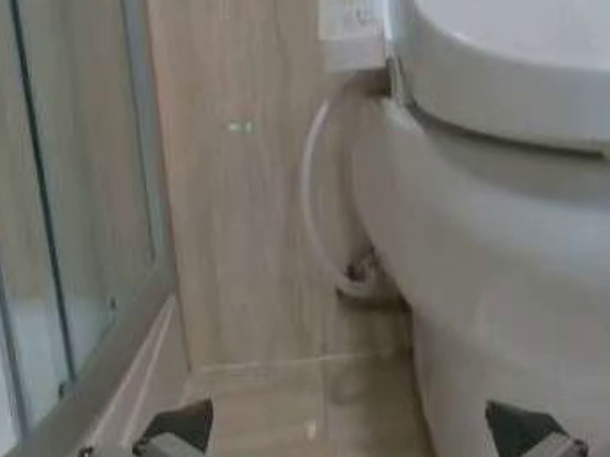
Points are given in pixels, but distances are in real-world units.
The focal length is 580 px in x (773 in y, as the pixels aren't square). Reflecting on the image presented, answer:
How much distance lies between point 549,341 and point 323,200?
635mm

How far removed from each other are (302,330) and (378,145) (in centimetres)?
52.0

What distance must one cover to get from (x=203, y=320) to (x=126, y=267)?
0.165 meters

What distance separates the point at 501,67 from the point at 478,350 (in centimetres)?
21.3

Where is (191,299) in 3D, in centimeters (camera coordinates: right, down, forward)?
(-21.8, 10.2, 111.5)

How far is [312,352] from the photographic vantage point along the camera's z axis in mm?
1128

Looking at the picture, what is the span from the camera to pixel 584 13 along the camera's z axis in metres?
0.439

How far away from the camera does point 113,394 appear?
2.611 feet

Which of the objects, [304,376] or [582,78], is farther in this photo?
[304,376]

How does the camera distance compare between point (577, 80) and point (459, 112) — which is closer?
point (577, 80)

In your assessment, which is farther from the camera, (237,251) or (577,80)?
(237,251)

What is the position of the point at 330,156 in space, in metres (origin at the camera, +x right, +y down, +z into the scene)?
(0.048, -0.099, 1.053)

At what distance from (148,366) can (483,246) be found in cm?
63.2

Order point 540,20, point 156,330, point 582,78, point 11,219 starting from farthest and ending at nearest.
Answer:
point 156,330
point 11,219
point 540,20
point 582,78

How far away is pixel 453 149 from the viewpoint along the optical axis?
0.501 m

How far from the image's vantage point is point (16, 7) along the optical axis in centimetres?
63.8

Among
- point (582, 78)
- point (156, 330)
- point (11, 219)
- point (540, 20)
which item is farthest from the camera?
point (156, 330)

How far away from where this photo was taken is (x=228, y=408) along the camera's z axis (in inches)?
40.52

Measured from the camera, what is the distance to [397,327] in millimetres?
1106

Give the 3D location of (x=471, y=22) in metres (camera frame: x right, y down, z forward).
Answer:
(0.141, -0.131, 0.480)

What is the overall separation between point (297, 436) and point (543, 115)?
652 millimetres

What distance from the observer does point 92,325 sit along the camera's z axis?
2.455 ft

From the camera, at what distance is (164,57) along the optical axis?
1.026 meters
